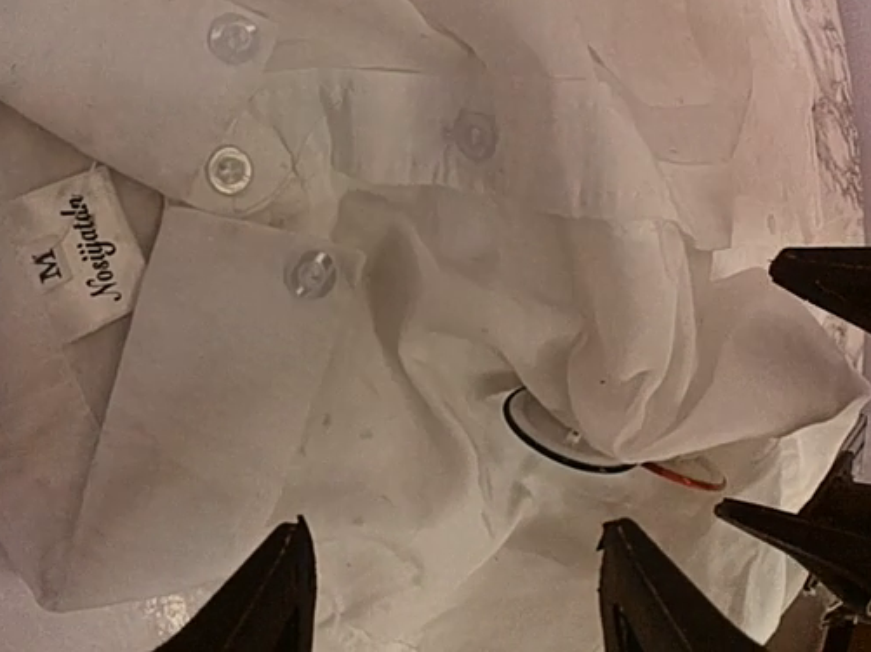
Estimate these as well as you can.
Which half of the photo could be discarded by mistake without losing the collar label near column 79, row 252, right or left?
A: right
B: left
A
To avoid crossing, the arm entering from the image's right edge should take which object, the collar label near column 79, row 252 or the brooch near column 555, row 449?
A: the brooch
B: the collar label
A
